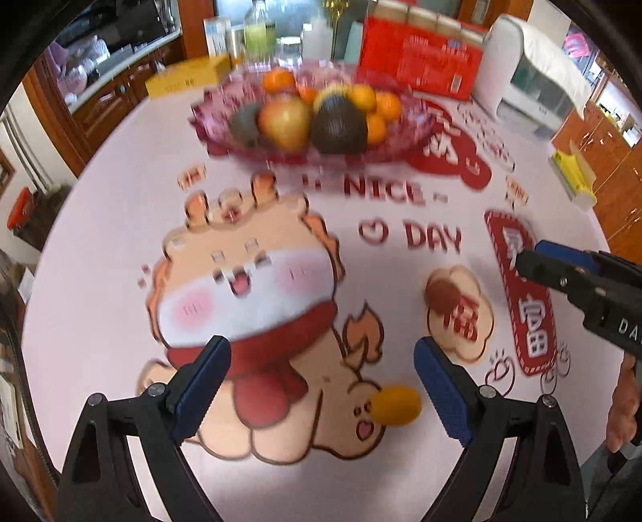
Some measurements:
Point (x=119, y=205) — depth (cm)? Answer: 22.9 centimeters
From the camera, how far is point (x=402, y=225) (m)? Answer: 0.232 meters
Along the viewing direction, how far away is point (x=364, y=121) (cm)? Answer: 21.3 centimeters
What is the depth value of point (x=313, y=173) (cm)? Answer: 25.4 centimeters
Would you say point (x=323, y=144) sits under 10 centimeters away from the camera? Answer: no
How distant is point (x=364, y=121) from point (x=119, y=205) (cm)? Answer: 30.7 centimeters
